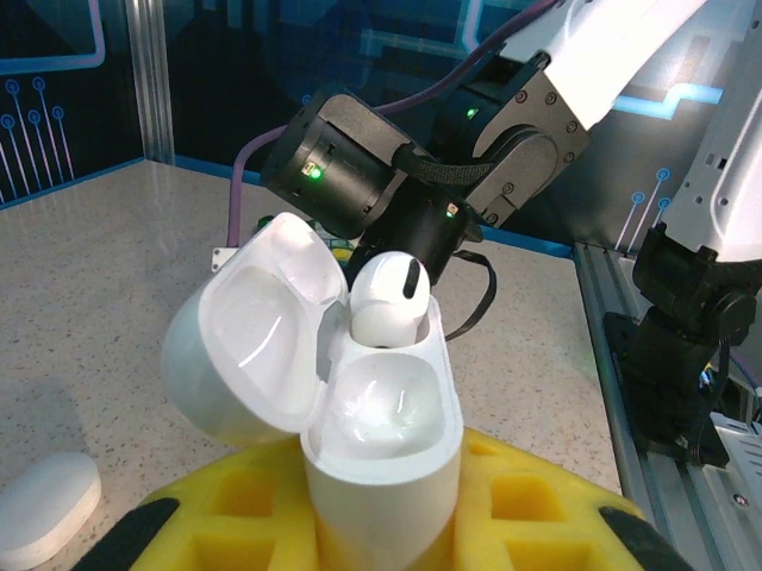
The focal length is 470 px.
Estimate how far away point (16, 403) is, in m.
0.32
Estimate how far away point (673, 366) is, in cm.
40.6
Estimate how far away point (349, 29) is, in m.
0.66
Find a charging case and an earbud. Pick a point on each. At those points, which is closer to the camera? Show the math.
Charging case: at (263, 362), depth ≈ 5.8 cm
Earbud: at (389, 294), depth ≈ 8.2 cm
Depths: 5.8 < 8.2
Closer to the camera: charging case
